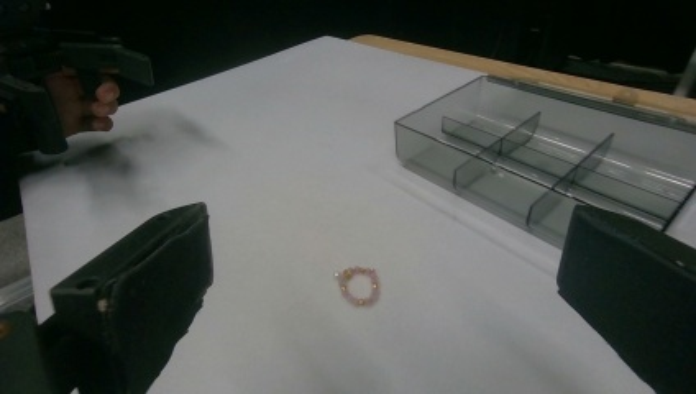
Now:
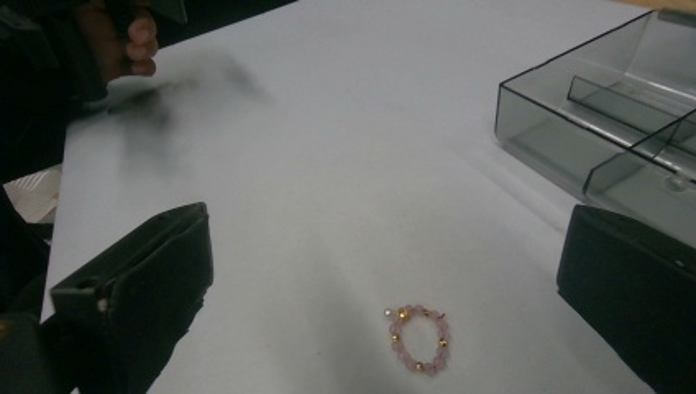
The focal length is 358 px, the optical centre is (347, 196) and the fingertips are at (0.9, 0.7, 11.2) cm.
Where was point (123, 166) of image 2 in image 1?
[93, 206]
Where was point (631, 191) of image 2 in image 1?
[484, 185]
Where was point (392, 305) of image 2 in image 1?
[339, 269]
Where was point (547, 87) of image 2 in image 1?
[427, 124]
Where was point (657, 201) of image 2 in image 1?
[501, 189]
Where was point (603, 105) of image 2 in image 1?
[465, 135]
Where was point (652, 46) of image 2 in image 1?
[488, 98]
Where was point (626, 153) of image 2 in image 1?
[474, 159]
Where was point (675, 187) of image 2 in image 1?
[509, 180]
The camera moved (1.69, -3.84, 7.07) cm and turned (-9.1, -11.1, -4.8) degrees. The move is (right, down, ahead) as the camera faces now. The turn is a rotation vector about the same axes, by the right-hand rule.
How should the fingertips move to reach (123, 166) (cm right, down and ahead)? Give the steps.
Match in image 1: (93, 206)
Lens distortion: small
With the camera's turn undone = (93, 206) rotated by (9.1, 11.1, 4.8) degrees = (186, 134)
Shift in x = 186 - 123 = 63 px
Pixels from centre = 186 - 347 = -161 px
Depth = (focal length * move right - pixels from centre * move ahead) / shift = (358 * 1.69 - (-161) * 7.07) / 63 = (605.02 - (-1138.27)) / 63 = 1743.29 / 63 = 27.7 cm
Right of the camera = (x - centre x) * depth / focal length = (123 - 347) * 27.7 / 358 = -17.3 cm
Down from the camera = (y - centre y) * depth / focal length = (166 - 196) * 27.7 / 358 = -2.3 cm
Offset = (right, down, depth) - fingertips = (-17.3, -2.3, 27.7) - (0.9, 0.7, 11.2) = (-18.2, -3.0, 16.5) cm
Between the fingers? no
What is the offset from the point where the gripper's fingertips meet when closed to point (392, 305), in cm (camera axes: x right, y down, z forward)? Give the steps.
Match in image 1: (339, 269)
Lens distortion: small
With the camera's turn undone = (339, 269) rotated by (9.1, 11.1, 4.8) degrees = (405, 214)
Shift in y = 214 - 305 = -91 px
Pixels from centre = 214 - 196 = 18 px
Depth = (focal length * move down - pixels from centre * move ahead) / shift = (358 * (-3.84) - 18 * 7.07) / (-91) = (-1374.72 - 127.26) / (-91) = -1501.98 / (-91) = 16.5 cm
Right of the camera = (x - centre x) * depth / focal length = (392 - 347) * 16.5 / 358 = 2.1 cm
Down from the camera = (y - centre y) * depth / focal length = (305 - 196) * 16.5 / 358 = 5.0 cm
Offset = (right, down, depth) - fingertips = (2.1, 5.0, 16.5) - (0.9, 0.7, 11.2) = (1.2, 4.3, 5.3) cm
Between the fingers? no
